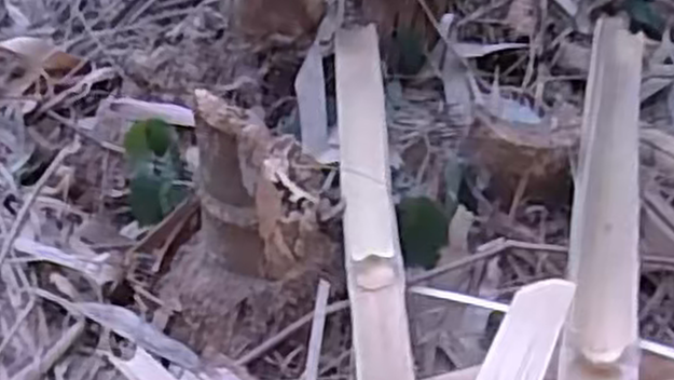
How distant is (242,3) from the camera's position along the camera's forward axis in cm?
103.4

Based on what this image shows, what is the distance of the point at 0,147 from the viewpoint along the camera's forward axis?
116.1cm

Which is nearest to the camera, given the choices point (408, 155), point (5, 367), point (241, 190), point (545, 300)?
point (545, 300)

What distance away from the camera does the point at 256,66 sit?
41.70 inches

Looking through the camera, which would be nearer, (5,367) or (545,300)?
(545,300)

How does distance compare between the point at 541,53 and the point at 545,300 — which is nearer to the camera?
the point at 545,300

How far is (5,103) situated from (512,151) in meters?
0.756

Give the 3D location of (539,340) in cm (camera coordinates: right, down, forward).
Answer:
(8.3, 6.2, 35.8)

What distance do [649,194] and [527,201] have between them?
0.517ft

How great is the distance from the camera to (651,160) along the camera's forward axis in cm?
100.0

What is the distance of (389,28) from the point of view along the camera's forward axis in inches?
43.03

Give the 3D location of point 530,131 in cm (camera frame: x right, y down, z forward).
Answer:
(19.3, -5.9, 87.5)

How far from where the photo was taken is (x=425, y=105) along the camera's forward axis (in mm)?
1082

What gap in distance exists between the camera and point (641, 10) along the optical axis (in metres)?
1.147

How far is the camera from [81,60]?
124.7cm

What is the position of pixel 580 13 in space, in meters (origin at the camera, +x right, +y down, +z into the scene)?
(0.320, -0.233, 1.152)

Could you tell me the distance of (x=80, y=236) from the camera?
3.394 feet

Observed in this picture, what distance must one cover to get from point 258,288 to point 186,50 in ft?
1.326

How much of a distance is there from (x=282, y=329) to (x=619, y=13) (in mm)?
641

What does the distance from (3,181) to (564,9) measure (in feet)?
2.531

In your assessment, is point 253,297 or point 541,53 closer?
point 253,297

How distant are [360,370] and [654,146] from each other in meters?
0.487

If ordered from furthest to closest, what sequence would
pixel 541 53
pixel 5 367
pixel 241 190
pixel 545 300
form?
pixel 541 53 → pixel 5 367 → pixel 241 190 → pixel 545 300
